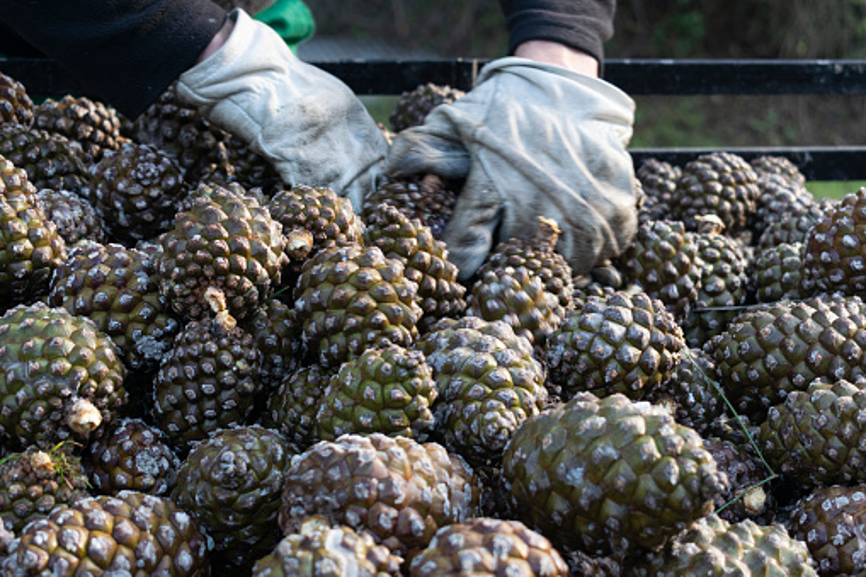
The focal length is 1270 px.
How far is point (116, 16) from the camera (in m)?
0.784
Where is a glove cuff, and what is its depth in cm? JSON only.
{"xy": [564, 74], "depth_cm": 83.7}
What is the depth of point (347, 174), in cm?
82.1
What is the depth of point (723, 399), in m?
0.698
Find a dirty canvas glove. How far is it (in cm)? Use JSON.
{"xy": [529, 162], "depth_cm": 79.3}
